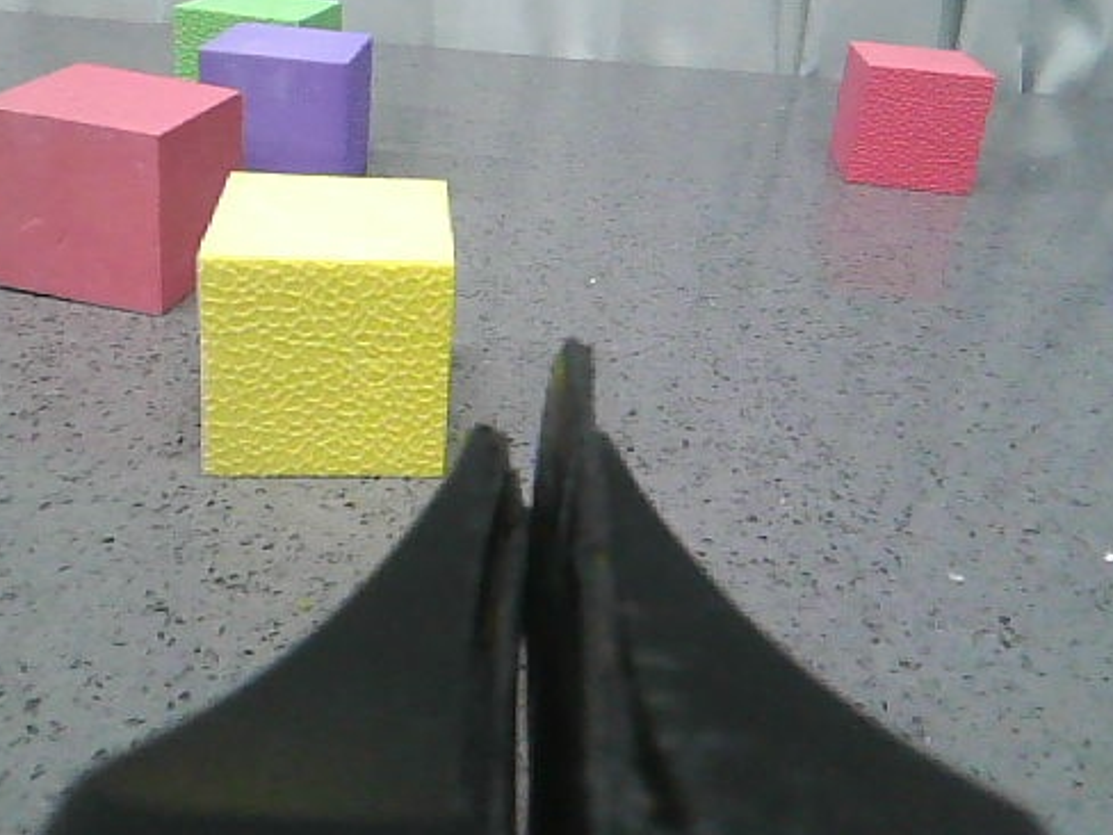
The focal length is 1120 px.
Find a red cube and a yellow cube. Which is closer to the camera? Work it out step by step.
Red cube: pixel (108, 163), depth ≈ 34.1 cm
Yellow cube: pixel (327, 272), depth ≈ 26.3 cm
Compare the depths: 26.3 < 34.1
Closer to the camera: yellow cube
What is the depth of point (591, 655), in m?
0.075
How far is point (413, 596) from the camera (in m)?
0.080
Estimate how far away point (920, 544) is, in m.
0.280
